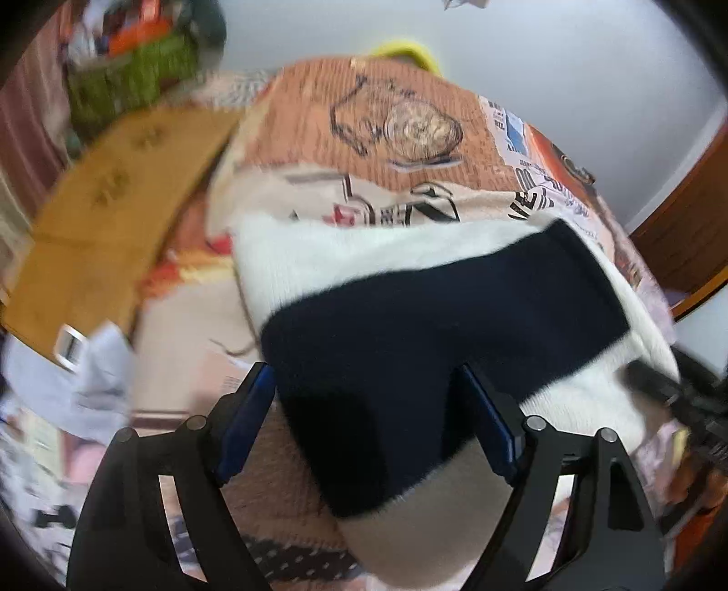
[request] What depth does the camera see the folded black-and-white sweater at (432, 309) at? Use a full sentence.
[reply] The depth of the folded black-and-white sweater at (432, 309) is 0.128m.
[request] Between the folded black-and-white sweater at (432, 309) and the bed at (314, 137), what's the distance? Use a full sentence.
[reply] As the crow flies, the folded black-and-white sweater at (432, 309) to the bed at (314, 137) is 0.324m.
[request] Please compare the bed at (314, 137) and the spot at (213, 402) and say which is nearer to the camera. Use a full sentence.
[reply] Between the bed at (314, 137) and the spot at (213, 402), the one closer to the camera is the spot at (213, 402).
